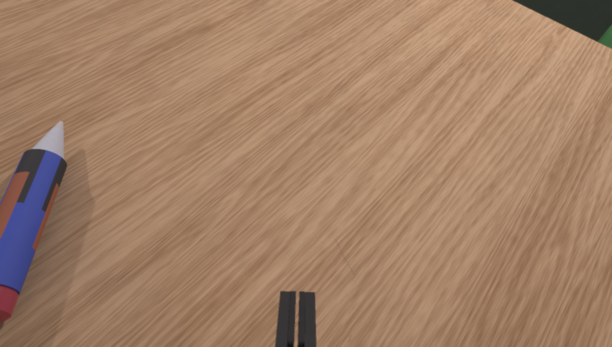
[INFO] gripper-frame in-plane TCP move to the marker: left by 0.110m and up by 0.015m
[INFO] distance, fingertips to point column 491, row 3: 0.316m
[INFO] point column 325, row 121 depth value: 0.234m
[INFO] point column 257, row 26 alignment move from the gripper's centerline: left by 0.032m and up by 0.079m
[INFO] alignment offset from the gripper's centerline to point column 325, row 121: right by 0.014m and up by 0.030m
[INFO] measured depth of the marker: 0.163m
